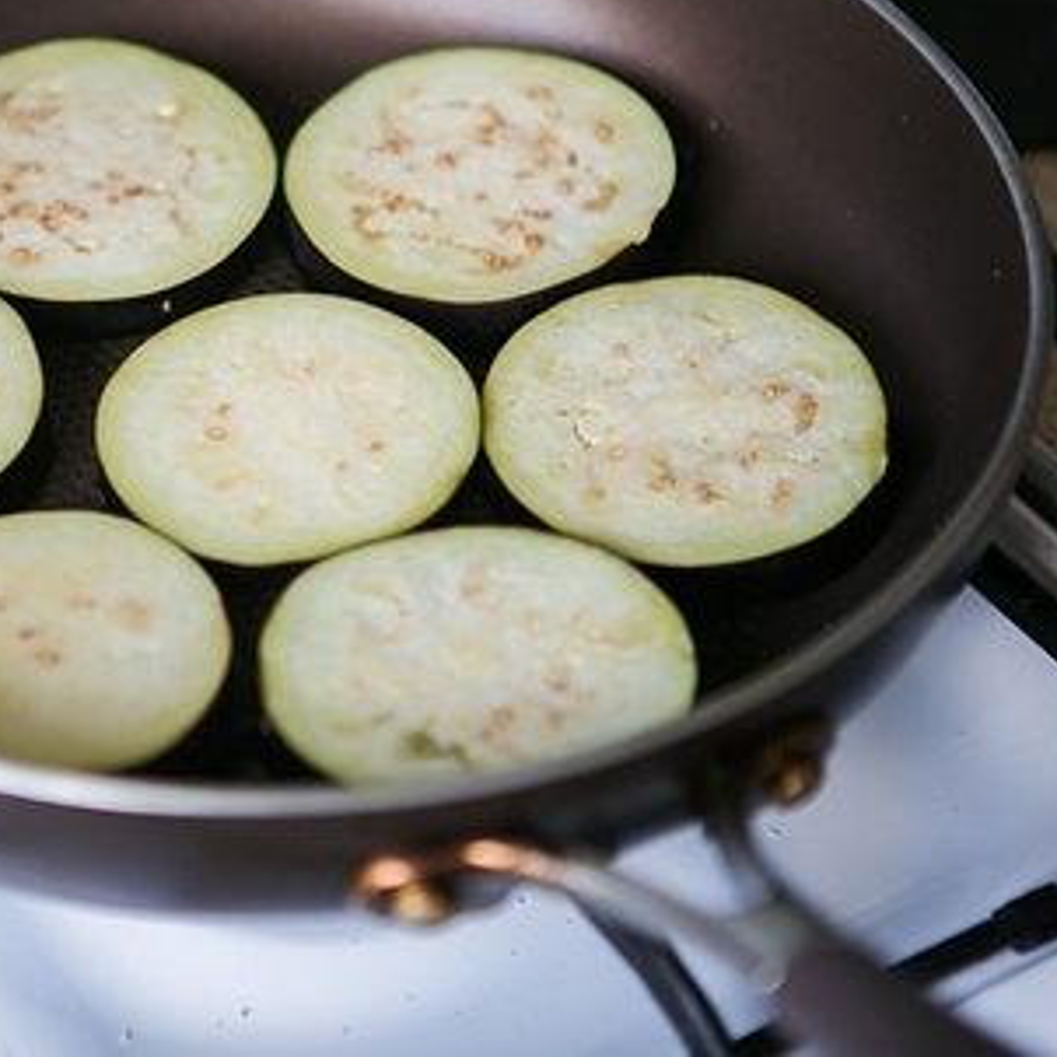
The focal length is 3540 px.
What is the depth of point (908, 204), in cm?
67.6
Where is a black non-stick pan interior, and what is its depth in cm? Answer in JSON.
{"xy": [285, 36], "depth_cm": 74.8}
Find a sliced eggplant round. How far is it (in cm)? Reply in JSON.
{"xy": [470, 656], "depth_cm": 60.1}
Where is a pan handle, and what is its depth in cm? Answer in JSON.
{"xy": [740, 943], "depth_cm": 51.2}
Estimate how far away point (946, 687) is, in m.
0.641
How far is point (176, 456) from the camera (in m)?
0.646
